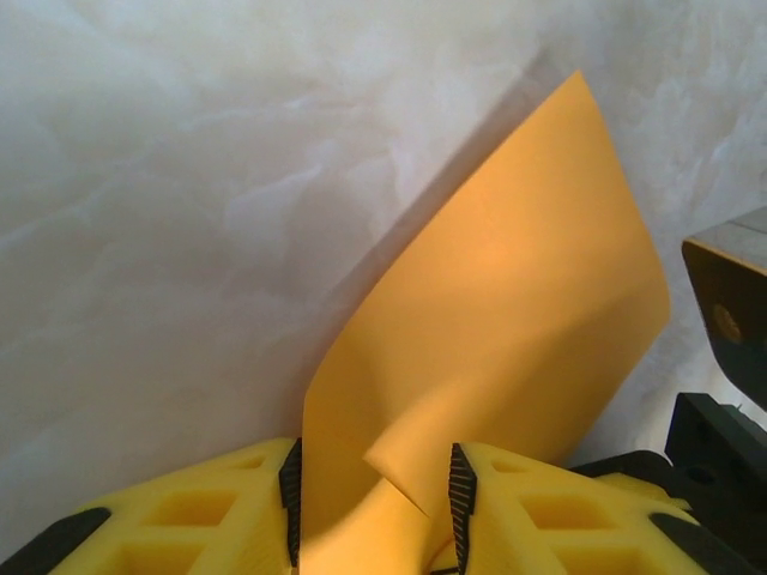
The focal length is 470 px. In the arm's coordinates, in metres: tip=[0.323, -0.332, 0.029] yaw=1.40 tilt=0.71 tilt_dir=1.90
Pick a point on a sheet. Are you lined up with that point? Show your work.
Sheet: at (503, 312)
Spot straight below the gripper: (352, 445)
Offset right in the picture: about 0.044 m
Offset up in the picture: about 0.025 m
Picture right, in the arm's axes = (cos(yaw), sin(yaw)) = (cos(1.40), sin(1.40)) = (0.170, 0.985)
Picture up, in the arm's axes = (-sin(yaw), cos(yaw)) = (-0.985, 0.170)
Move = offset right * picture right + offset up * picture up = 0.044 * (0.170, 0.985) + 0.025 * (-0.985, 0.170) = (-0.017, 0.048) m
New position = tip + move = (0.323, -0.332) + (-0.017, 0.048) = (0.306, -0.284) m
Distance to move = sqrt((-0.017)^2 + 0.048^2) = 0.051 m
Lined up (within 0.02 m)? 0.051 >= 0.02, so no
